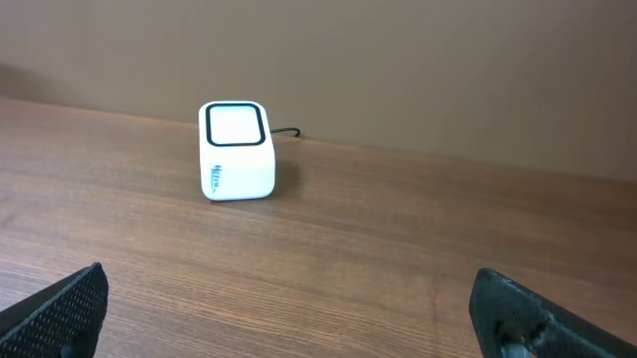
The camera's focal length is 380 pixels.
Query: The white scanner sideways from the fingers: how far? In centimetres, please. Roughly is fine.
Result: left by 6 centimeters
Query: What's the along-axis gap between the gripper tips and the white scanner? In centimetres, please. Roughly is fine.
Result: ~33 centimeters
